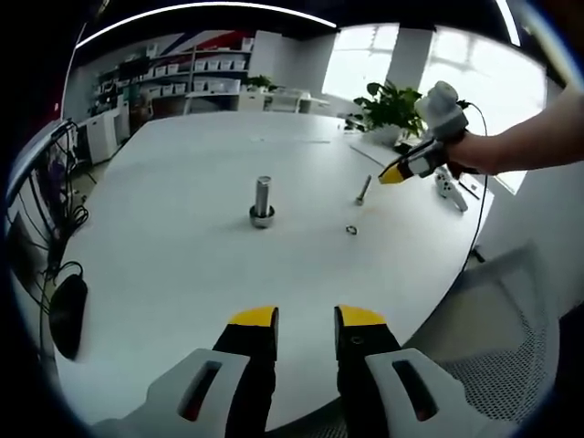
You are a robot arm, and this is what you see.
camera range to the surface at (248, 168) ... 39.6 centimeters
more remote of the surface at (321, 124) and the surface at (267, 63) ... The surface at (267, 63)
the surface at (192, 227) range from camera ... 23.8 centimeters
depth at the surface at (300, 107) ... 272.0 centimeters
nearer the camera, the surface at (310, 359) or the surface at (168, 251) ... The surface at (310, 359)
